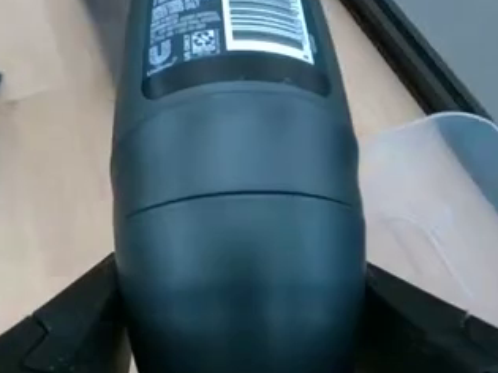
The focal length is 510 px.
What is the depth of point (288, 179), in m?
0.08
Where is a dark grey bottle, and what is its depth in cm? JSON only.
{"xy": [241, 223], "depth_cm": 7.9}
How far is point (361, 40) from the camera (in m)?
0.37
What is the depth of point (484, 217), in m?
0.30
